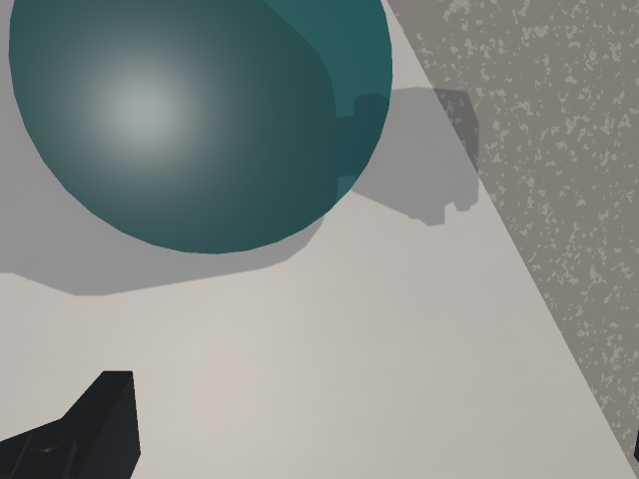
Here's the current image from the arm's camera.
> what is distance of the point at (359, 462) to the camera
20.8 centimetres
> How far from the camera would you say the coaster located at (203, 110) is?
17.1 centimetres
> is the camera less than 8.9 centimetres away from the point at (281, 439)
Nope
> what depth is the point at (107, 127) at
16.5 centimetres
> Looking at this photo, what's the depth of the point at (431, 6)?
18.8 centimetres
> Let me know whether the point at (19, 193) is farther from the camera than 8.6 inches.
Nope
